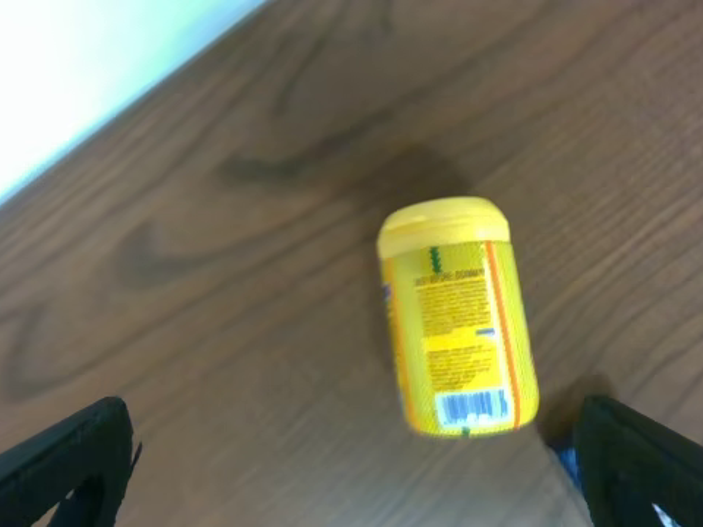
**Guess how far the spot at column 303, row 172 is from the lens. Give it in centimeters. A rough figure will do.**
26

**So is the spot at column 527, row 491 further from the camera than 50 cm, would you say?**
No.

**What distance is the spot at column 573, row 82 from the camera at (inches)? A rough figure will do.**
10

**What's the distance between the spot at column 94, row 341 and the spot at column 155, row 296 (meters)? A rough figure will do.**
0.04

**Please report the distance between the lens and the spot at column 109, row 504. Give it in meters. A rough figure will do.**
0.09

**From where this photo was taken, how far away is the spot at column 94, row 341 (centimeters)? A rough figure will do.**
26

